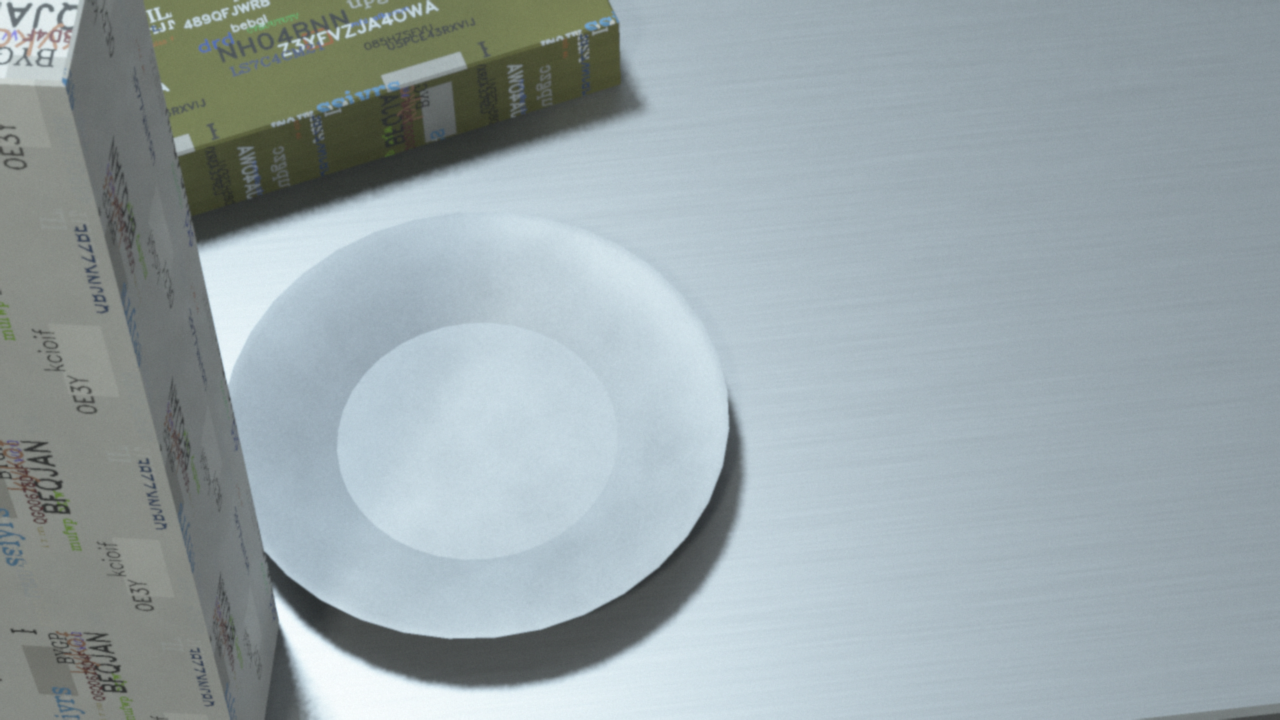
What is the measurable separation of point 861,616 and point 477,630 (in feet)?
0.358

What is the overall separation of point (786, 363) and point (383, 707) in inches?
6.38

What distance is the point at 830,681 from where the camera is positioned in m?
0.868

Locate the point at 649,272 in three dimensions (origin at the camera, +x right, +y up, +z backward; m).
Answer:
(0.003, 0.026, -0.927)

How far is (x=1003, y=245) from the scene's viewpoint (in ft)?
3.119

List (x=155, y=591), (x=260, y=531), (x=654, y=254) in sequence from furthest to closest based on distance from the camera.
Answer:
1. (x=654, y=254)
2. (x=260, y=531)
3. (x=155, y=591)

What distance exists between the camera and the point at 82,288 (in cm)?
64.8

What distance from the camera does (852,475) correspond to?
35.64 inches

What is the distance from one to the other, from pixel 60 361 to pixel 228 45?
0.987ft

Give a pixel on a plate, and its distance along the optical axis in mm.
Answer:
[478,424], 912 mm

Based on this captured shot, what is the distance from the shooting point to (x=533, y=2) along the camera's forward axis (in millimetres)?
965

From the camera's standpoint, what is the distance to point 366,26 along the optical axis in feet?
3.151

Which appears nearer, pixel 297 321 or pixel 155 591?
pixel 155 591

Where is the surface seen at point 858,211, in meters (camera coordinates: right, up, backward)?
(0.067, 0.046, -0.959)

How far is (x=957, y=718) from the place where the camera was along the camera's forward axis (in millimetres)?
861

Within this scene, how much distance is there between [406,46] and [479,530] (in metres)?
0.161

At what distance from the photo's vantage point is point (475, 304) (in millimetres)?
932

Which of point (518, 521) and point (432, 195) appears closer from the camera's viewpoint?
point (518, 521)
